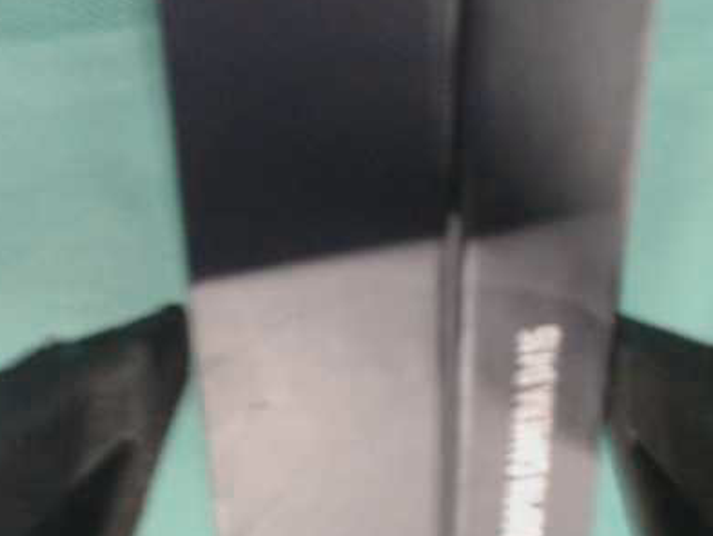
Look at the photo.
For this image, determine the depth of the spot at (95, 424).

Around 128 millimetres

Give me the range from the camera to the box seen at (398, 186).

Around 123 millimetres

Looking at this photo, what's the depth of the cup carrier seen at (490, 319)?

Not found

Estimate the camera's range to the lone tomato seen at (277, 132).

Not in view

